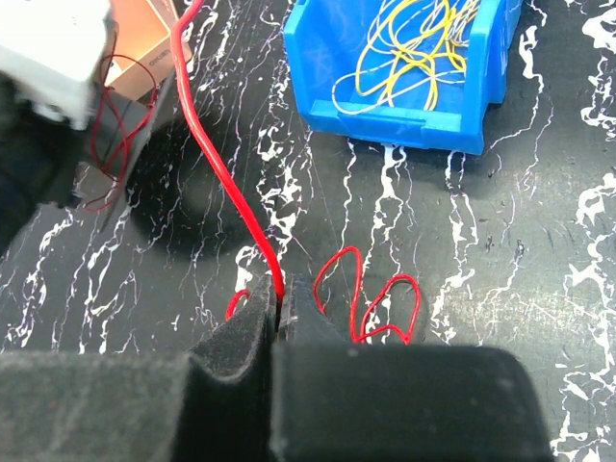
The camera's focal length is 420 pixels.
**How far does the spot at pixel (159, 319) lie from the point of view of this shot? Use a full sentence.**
The camera is separated from the spot at pixel (159, 319) by 16.9 in.

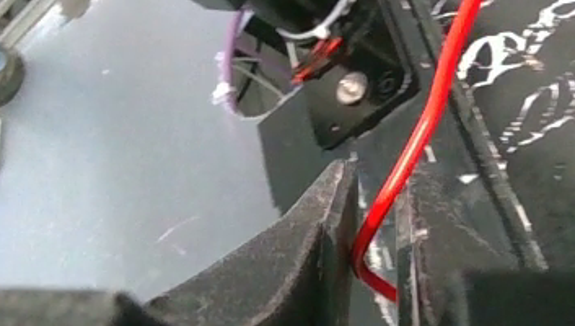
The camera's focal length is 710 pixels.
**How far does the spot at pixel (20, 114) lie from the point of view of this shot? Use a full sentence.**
The camera is separated from the spot at pixel (20, 114) by 29.2 in.

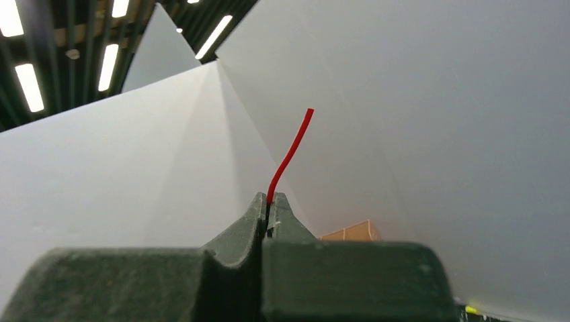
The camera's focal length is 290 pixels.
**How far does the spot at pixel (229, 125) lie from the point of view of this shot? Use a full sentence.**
The camera is separated from the spot at pixel (229, 125) by 38.2 in.

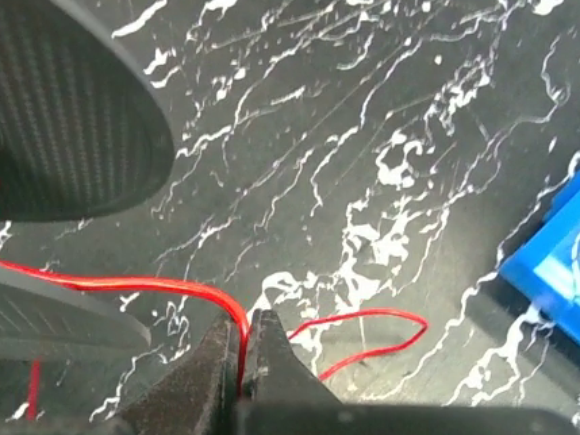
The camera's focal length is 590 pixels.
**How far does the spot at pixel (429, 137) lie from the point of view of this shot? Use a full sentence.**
The camera is separated from the spot at pixel (429, 137) by 16.6 in.

